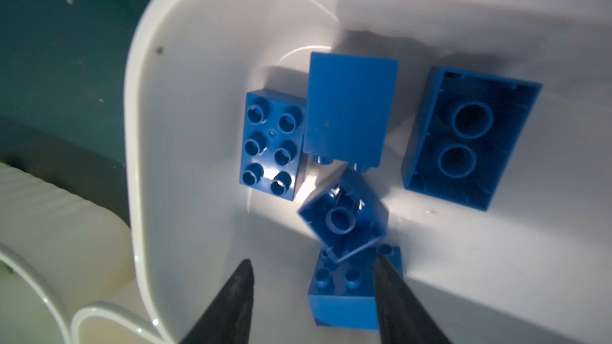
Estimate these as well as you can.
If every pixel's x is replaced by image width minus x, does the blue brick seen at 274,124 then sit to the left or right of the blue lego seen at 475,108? right
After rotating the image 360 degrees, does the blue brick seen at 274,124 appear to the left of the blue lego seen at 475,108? yes
